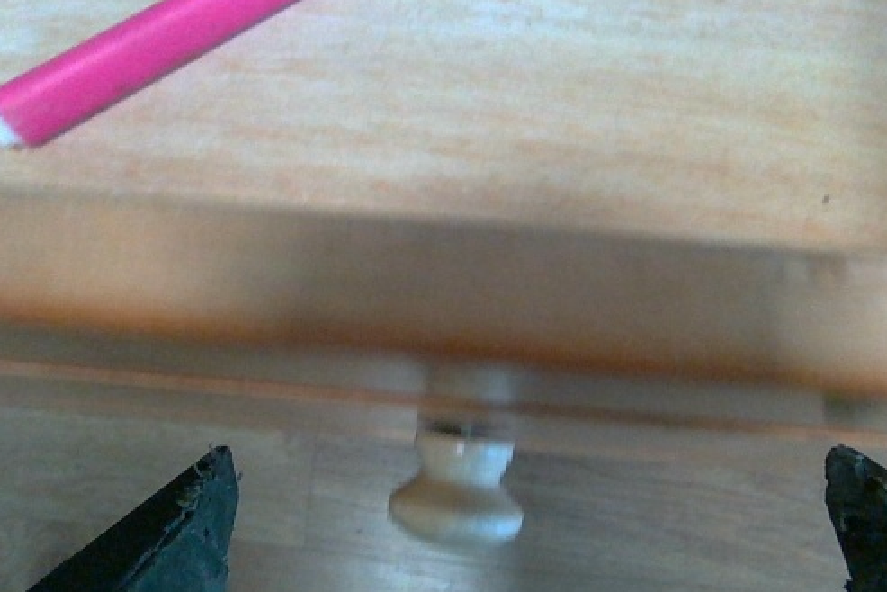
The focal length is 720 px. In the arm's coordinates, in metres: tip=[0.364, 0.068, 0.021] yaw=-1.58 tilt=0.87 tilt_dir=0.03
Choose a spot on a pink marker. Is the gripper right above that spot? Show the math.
Pink marker: pixel (200, 11)
Where the gripper would land: (510, 486)
Gap right in the picture ≈ -0.077 m
Gap up in the picture ≈ 0.116 m
Picture right, in the arm's axes = (cos(yaw), sin(yaw)) = (cos(-1.58), sin(-1.58)) = (-0.009, -1.000)
Picture up, in the arm's axes = (-sin(yaw), cos(yaw)) = (1.000, -0.009)
Move = gap right × picture right + gap up × picture up = -0.077 × (-0.009, -1.000) + 0.116 × (1.000, -0.009) = (0.117, 0.076) m
New position = tip + move = (0.364, 0.068) + (0.117, 0.076) = (0.481, 0.144) m
Distance to move = √(0.117² + 0.076²) = 0.140 m
Lined up (within 0.02 m)? 0.140 ≥ 0.02, so no
